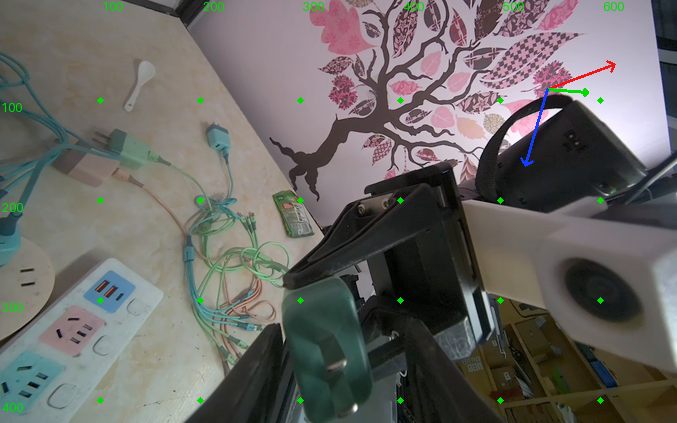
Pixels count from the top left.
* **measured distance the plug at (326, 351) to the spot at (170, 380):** 14.0 inches.
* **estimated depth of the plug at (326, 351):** 3.2 inches.
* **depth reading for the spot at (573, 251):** 3.0 inches.
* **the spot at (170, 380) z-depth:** 12.0 inches.
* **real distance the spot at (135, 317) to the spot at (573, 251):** 15.4 inches.
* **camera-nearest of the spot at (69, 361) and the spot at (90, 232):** The spot at (69, 361).
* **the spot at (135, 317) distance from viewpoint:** 10.9 inches.
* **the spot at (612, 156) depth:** 5.2 inches.
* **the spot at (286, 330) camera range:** 3.2 inches.
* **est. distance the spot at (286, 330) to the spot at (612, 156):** 7.4 inches.
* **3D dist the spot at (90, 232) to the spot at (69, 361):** 5.6 inches.
